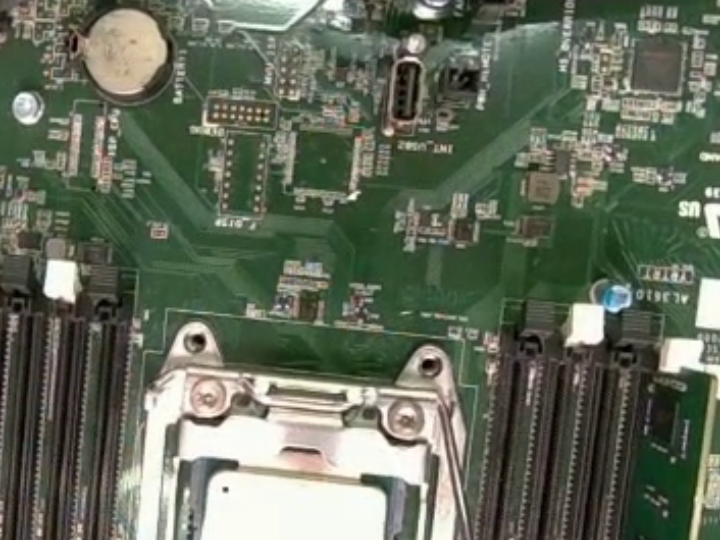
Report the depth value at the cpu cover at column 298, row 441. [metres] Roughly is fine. Somewhere near 0.19 metres.
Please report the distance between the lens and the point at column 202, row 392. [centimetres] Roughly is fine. I'd estimate 19 centimetres.
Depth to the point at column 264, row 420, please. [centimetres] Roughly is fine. That's 19 centimetres.
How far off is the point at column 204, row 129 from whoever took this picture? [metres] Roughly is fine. Roughly 0.19 metres.
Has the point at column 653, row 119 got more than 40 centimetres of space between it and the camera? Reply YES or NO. NO
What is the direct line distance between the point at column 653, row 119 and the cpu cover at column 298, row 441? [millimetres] About 111 millimetres, straight-line.
